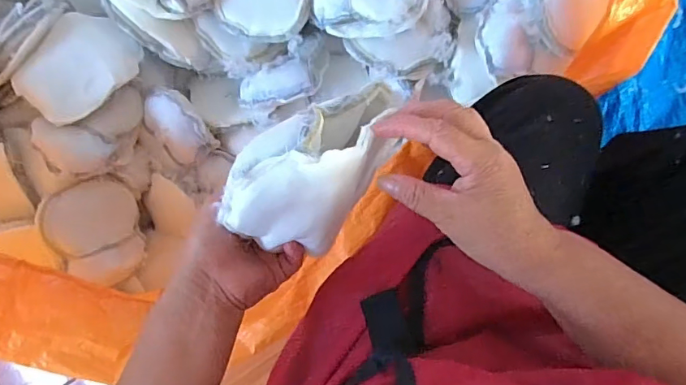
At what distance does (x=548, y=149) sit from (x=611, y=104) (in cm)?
45.4

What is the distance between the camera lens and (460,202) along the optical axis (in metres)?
0.313

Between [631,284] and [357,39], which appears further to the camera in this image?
[357,39]

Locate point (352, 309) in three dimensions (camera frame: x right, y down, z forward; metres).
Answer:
(0.008, 0.100, 0.395)

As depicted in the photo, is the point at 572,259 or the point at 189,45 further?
the point at 189,45

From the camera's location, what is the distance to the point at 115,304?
56.7 cm

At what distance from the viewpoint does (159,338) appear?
33.4 centimetres

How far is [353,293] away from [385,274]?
32 mm

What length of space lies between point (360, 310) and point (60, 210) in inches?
20.06

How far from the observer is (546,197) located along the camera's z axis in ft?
1.419

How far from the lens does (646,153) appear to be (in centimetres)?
47.0

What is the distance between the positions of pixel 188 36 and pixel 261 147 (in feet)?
1.460

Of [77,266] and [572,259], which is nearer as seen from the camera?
[572,259]

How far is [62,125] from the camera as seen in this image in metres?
0.639

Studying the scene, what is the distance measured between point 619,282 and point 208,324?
28.5 centimetres

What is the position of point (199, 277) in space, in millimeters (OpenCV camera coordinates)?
(-110, 65, 349)

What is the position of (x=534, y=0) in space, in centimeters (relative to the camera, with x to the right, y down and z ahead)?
(26.0, -26.1, 64.2)

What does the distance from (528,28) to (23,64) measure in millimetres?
696

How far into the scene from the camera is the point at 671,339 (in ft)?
0.965

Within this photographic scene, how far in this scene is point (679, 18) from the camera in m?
0.786

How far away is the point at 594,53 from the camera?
23.43 inches

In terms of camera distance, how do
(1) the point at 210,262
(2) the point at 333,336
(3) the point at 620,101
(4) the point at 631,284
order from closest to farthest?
(4) the point at 631,284 < (1) the point at 210,262 < (2) the point at 333,336 < (3) the point at 620,101

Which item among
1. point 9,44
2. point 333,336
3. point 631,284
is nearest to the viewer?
point 631,284
